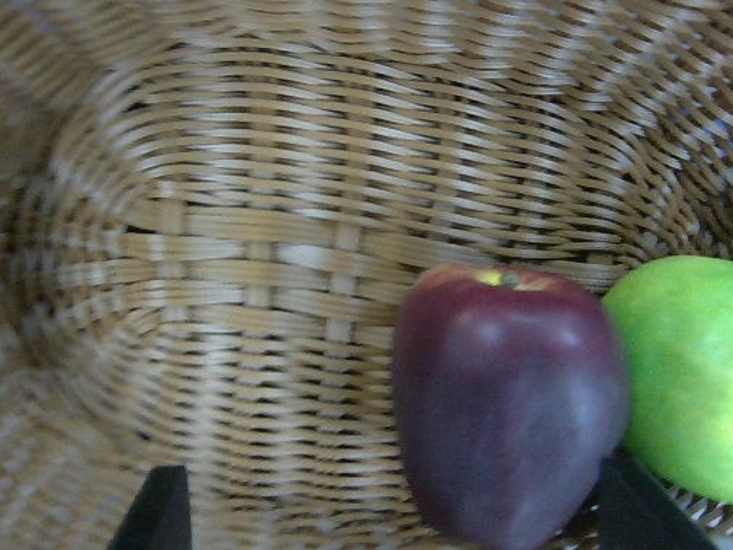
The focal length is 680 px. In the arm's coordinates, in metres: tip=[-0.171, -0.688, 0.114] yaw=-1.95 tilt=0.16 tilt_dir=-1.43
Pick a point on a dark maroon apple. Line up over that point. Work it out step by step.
Dark maroon apple: pixel (513, 389)
Going straight down, the gripper lands at: (336, 380)
Gap right in the image ≈ 0.040 m
Gap up in the image ≈ 0.012 m
Image right, in the arm's axes = (cos(yaw), sin(yaw)) = (cos(-1.95), sin(-1.95)) = (-0.370, -0.929)
Image up, in the arm's axes = (-sin(yaw), cos(yaw)) = (0.929, -0.370)
Move = gap right × image right + gap up × image up = 0.040 × (-0.370, -0.929) + 0.012 × (0.929, -0.370) = (-0.004, -0.042) m
Target = tip + move = (-0.171, -0.688) + (-0.004, -0.042) = (-0.175, -0.730) m
Length of the move = √((-0.004)² + (-0.042)²) = 0.042 m
Already lined up (within 0.02 m)? 0.042 ≥ 0.02, so no
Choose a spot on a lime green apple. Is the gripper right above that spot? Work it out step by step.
Lime green apple: pixel (709, 327)
Going straight down, the gripper lands at: (336, 380)
Gap right in the image ≈ 0.108 m
Gap up in the image ≈ 0.025 m
Image right, in the arm's axes = (cos(yaw), sin(yaw)) = (cos(-1.95), sin(-1.95)) = (-0.370, -0.929)
Image up, in the arm's axes = (-sin(yaw), cos(yaw)) = (0.929, -0.370)
Move = gap right × image right + gap up × image up = 0.108 × (-0.370, -0.929) + 0.025 × (0.929, -0.370) = (-0.017, -0.110) m
Target = tip + move = (-0.171, -0.688) + (-0.017, -0.110) = (-0.188, -0.798) m
Length of the move = √((-0.017)² + (-0.110)²) = 0.111 m
Lined up (within 0.02 m)? 0.111 ≥ 0.02, so no
